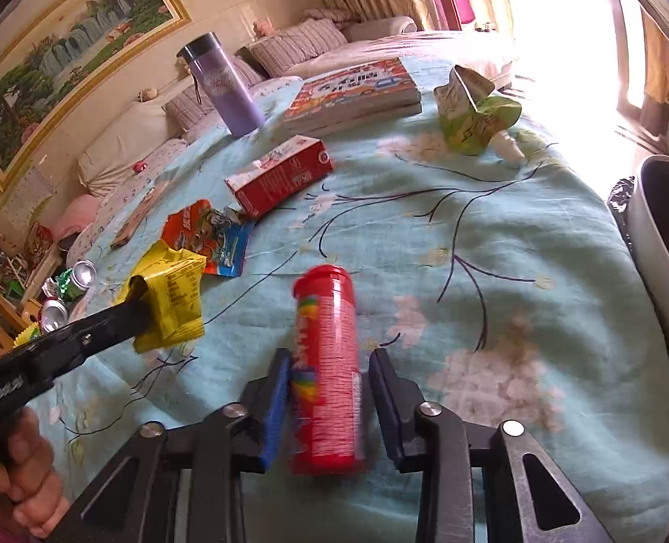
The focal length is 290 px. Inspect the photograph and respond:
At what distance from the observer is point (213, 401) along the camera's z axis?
13.7cm

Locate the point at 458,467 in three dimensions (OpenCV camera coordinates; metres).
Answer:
(0.031, 0.047, 0.052)

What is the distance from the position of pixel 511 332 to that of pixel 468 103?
7.41 inches

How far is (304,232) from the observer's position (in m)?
0.200

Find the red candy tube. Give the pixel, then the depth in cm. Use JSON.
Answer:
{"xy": [326, 363], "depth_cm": 10.0}

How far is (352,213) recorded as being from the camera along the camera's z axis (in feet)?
0.639

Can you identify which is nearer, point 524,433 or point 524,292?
point 524,433

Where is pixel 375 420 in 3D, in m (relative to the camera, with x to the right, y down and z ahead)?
(0.017, 0.061, 0.105)

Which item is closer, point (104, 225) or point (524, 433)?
point (524, 433)

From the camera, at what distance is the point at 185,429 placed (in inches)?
2.70

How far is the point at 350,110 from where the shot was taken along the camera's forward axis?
0.919 feet

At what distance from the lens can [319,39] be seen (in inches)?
64.59

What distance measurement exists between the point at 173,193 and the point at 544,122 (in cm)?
50.1

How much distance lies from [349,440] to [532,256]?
0.121m

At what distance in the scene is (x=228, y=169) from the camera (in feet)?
1.126

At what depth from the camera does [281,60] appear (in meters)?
1.611

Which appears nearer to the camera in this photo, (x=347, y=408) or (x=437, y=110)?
(x=347, y=408)

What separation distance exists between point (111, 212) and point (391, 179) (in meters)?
1.597
